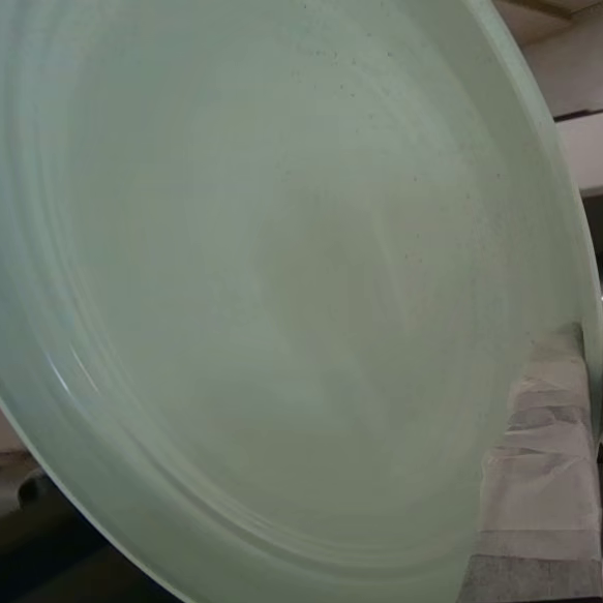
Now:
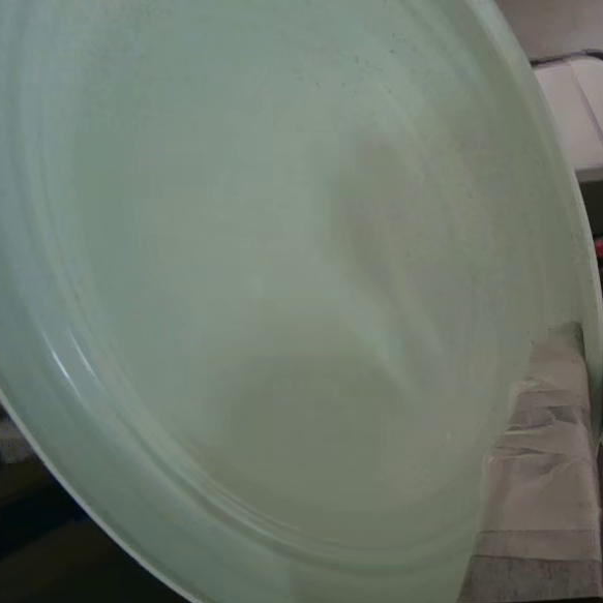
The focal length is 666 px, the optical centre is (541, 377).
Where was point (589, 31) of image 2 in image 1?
out of view
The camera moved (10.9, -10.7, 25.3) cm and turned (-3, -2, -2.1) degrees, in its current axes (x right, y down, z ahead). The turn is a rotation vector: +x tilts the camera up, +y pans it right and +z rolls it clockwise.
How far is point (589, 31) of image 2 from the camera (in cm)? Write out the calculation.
Same point in image 1: out of view, so can't triangulate
Depth by eye ≈ 73.4 cm
